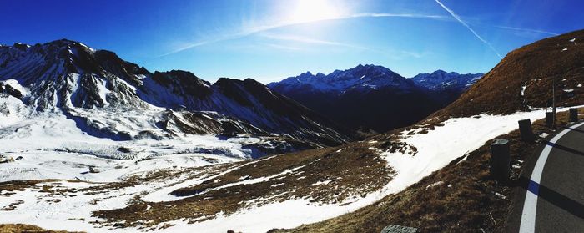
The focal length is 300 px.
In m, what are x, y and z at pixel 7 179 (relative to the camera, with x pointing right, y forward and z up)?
(-56.85, 60.16, -12.69)

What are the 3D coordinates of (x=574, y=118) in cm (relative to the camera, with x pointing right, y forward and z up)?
(1961, 2088, -12)

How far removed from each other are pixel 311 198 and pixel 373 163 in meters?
8.91

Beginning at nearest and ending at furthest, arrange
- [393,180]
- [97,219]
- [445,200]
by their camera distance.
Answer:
[445,200]
[393,180]
[97,219]

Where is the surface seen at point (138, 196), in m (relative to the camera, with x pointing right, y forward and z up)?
(-21.39, 41.78, -11.13)

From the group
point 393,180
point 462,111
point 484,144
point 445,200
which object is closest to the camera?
point 445,200

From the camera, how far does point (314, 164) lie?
37688mm

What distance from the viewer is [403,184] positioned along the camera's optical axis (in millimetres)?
17969

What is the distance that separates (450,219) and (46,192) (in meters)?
53.7

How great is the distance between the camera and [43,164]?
76250mm

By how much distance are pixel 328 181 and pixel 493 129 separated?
13.4 m

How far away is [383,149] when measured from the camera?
32.2 meters

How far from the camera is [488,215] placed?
26.1ft

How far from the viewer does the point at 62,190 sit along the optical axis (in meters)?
45.8

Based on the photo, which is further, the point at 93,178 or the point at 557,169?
the point at 93,178

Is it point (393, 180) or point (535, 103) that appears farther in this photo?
point (535, 103)

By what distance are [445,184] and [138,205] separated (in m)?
35.0

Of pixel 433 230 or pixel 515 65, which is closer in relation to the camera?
pixel 433 230

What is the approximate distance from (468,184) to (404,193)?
4.35 m

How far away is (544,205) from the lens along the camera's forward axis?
26.8 ft

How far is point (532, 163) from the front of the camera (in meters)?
11.6

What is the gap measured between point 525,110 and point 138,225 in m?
37.9

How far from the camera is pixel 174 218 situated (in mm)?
27375
